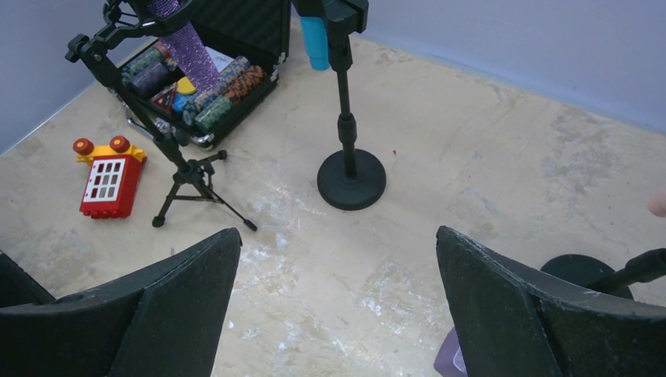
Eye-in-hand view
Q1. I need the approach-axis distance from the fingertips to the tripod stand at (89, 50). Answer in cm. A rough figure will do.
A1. 21 centimeters more.

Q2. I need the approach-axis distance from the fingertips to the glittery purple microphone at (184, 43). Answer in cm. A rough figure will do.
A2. 28 centimeters more.

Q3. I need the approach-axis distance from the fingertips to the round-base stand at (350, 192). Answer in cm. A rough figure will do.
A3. 28 centimeters more.

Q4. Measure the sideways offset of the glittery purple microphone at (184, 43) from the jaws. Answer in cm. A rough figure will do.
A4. 16 centimeters to the left.

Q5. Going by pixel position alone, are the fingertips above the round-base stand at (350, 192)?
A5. No.

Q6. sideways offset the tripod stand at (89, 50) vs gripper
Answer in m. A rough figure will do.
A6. 0.22 meters to the left or so.

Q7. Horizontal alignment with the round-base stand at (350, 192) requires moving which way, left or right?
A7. Right, as far as I can tell.

